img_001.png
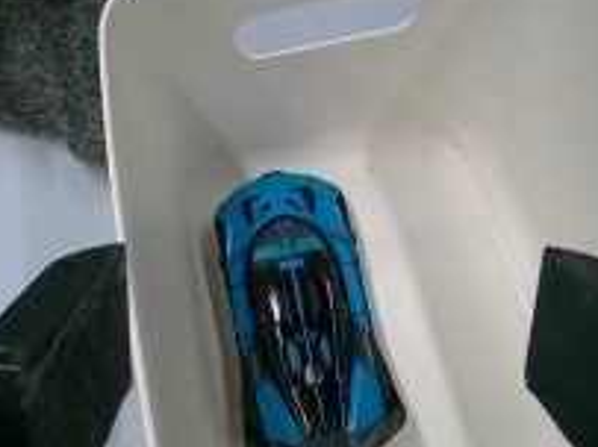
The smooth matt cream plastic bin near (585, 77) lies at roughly 26.2 cm from the camera.
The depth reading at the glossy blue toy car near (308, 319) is 28.6 cm.
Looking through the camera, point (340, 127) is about 35.0 cm away.
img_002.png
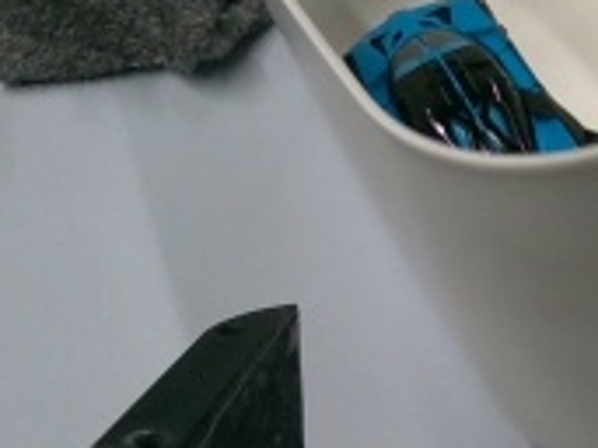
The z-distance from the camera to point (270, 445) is 8.8 cm.
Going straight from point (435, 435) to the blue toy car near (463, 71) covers 13.9 cm.
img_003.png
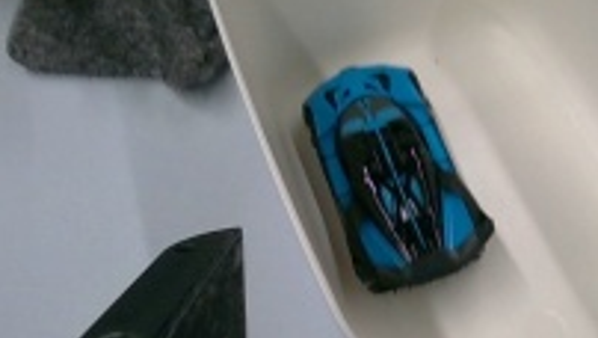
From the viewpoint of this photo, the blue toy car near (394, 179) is 31.7 cm away.
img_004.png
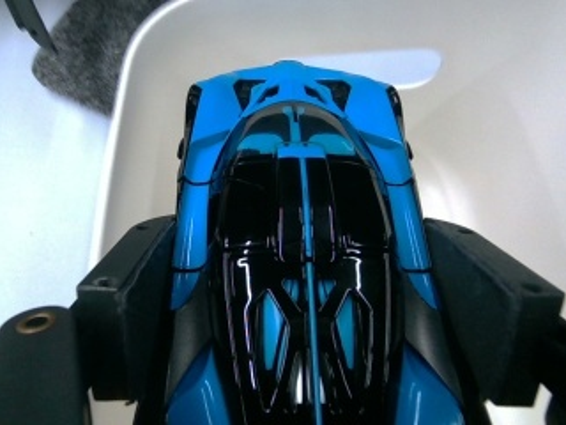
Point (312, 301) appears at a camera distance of 7.7 cm.
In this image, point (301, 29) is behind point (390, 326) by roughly 8.2 cm.
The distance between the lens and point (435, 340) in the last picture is 7.8 cm.
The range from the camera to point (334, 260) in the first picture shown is 30.5 cm.
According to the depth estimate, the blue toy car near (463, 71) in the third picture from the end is 29.4 cm from the camera.
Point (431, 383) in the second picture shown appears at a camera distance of 25.7 cm.
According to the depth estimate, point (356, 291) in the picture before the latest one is 32.4 cm from the camera.
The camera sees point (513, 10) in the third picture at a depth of 38.6 cm.
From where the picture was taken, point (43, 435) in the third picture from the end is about 30.2 cm away.
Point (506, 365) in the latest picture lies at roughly 6.7 cm from the camera.
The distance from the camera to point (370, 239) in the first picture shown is 34.2 cm.
